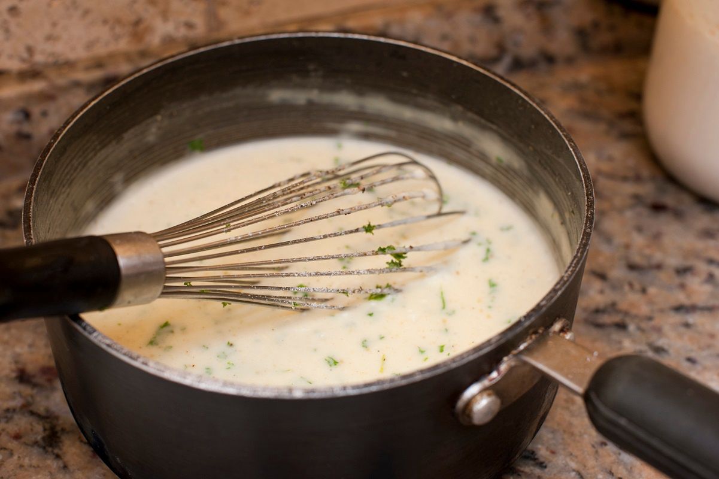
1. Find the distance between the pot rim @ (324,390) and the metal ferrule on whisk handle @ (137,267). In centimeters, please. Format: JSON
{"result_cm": 7.7}
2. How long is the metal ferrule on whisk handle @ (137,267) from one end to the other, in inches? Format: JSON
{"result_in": 0.9}
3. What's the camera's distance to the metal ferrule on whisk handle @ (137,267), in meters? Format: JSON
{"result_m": 0.388}
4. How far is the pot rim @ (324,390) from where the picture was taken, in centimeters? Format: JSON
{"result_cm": 35.5}
